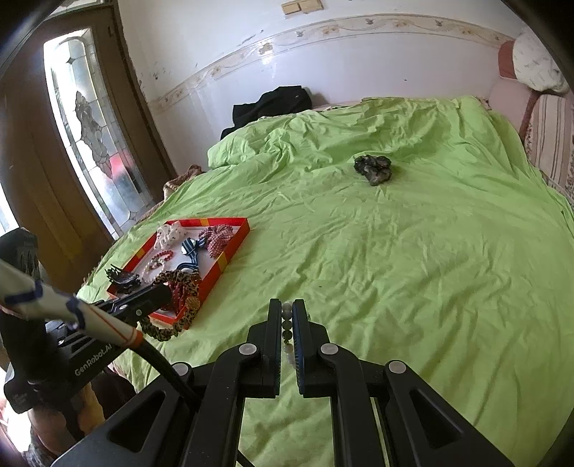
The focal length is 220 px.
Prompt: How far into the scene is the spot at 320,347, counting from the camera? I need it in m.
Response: 0.079 meters

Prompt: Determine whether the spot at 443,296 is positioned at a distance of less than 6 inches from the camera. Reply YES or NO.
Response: NO

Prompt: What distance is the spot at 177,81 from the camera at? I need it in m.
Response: 0.903 meters

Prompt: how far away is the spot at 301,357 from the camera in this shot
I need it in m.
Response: 0.076 meters

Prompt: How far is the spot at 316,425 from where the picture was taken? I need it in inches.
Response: 6.3 inches

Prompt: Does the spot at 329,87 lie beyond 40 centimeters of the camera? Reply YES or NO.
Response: YES

